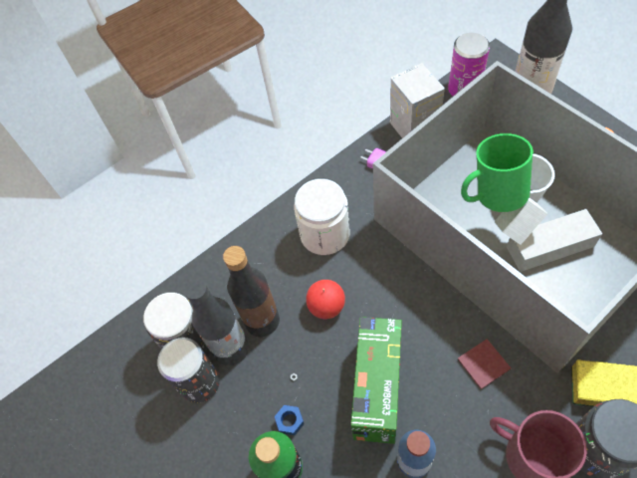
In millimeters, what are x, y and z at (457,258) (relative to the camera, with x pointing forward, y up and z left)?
(980, -30, -217)

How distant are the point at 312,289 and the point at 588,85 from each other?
1817 mm

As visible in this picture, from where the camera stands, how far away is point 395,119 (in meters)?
1.212

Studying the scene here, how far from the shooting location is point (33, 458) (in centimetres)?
97.8

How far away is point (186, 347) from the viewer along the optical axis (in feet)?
3.007

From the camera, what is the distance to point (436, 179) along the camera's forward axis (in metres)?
1.166

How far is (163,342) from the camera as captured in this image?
94.9cm

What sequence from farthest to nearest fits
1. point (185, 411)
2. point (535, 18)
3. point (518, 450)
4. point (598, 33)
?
point (598, 33), point (535, 18), point (185, 411), point (518, 450)

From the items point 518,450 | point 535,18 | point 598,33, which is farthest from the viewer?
point 598,33

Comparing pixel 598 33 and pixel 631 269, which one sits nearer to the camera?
pixel 631 269

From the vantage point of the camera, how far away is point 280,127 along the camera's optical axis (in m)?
2.393

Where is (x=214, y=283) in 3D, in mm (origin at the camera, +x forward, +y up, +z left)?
(1103, -78, 183)

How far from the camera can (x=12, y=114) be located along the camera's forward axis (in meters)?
1.951

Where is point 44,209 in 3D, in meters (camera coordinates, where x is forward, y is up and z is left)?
(2.301, 0.108, 1.006)

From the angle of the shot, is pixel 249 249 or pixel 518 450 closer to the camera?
pixel 518 450

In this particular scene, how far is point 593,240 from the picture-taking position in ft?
3.421

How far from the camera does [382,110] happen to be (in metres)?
2.394

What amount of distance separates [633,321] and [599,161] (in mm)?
263

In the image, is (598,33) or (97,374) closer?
(97,374)

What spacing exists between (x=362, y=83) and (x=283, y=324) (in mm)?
1624

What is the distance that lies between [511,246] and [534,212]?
92 millimetres

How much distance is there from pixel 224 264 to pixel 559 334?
567 mm

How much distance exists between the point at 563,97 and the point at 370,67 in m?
1.361
